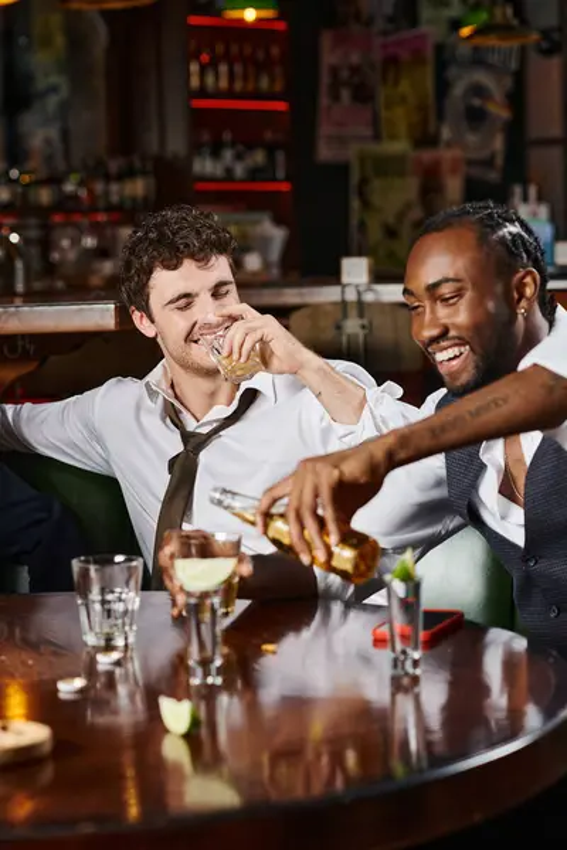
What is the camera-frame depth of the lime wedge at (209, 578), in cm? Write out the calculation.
Edges: (174, 574), (234, 573)
Physical size across the line of sight ≈ 7.6 cm
Size in the image = sqrt((234 - 174)^2 + (574 - 573)^2) = 60 px
Focal length ≈ 1440 px
Distance = focal length * physical size / size in the image = 1440 * 7.6 / 60 = 182.4 cm
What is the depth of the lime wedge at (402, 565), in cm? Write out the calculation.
Edges: (408, 549), (408, 581)
Physical size across the line of sight ≈ 4.1 cm
Size in the image = 581 - 549 = 32 px
Distance = focal length * physical size / size in the image = 1440 * 4.1 / 32 = 184.5 cm
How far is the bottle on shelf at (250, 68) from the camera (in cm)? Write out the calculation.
Edges: (248, 42), (250, 94)
Physical size across the line of sight ≈ 30.1 cm
Size in the image = sqrt((250 - 248)^2 + (94 - 42)^2) = 52 px
Distance = focal length * physical size / size in the image = 1440 * 30.1 / 52 = 833.5 cm
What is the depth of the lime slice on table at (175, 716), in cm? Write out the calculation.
Edges: (177, 699), (178, 736)
Physical size across the line of sight ≈ 4.0 cm
Size in the image = sqrt((178 - 177)^2 + (736 - 699)^2) = 37 px
Distance = focal length * physical size / size in the image = 1440 * 4.0 / 37 = 155.7 cm
